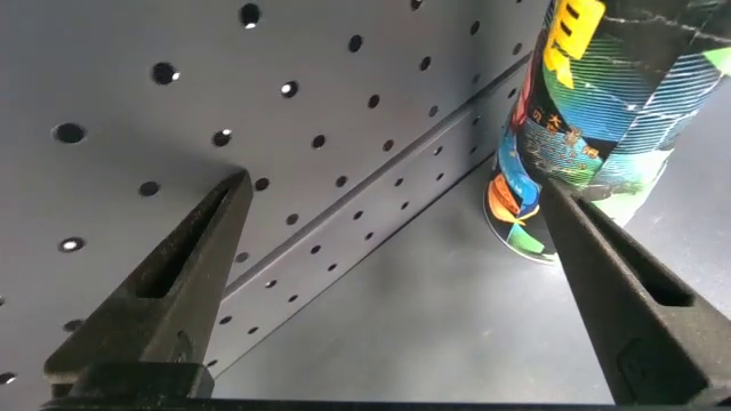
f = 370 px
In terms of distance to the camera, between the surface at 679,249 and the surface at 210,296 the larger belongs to the surface at 679,249.
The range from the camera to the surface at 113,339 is 69 mm.
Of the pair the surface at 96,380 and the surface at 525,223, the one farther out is the surface at 525,223.
